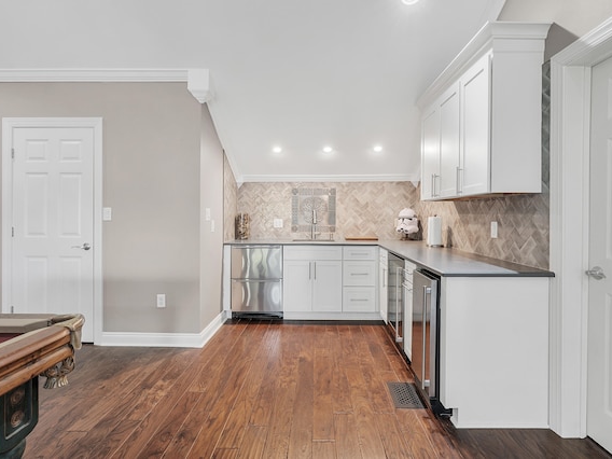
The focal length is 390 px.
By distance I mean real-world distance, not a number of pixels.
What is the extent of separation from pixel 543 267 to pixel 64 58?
390 centimetres

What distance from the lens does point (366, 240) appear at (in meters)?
4.62

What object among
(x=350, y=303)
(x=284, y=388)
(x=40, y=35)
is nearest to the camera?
(x=284, y=388)

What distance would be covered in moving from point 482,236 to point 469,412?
56.5 inches

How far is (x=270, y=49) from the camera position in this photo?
10.4 feet

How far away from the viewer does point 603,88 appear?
6.35ft

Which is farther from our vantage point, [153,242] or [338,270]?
[338,270]

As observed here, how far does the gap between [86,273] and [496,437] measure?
10.9 feet

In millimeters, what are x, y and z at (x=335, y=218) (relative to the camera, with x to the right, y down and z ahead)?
(382, -145, 4986)

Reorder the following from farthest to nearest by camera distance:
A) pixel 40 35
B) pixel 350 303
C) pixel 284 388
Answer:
1. pixel 350 303
2. pixel 40 35
3. pixel 284 388

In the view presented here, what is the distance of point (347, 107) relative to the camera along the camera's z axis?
3741 millimetres

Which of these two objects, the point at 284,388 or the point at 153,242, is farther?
the point at 153,242

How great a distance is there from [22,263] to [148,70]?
2014mm

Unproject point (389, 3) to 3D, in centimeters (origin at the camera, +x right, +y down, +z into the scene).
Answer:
(61, -164, 281)

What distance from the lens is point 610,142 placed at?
1.90 metres

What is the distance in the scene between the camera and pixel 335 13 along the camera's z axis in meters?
2.88

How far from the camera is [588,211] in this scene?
6.62 ft

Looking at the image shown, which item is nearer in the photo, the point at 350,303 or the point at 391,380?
the point at 391,380

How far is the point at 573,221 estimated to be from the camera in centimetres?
203

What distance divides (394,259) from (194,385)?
1.87 metres

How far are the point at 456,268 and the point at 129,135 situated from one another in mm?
2882

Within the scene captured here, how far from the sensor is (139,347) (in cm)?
344

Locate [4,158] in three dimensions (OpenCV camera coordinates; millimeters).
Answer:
(-2621, -615, 3449)
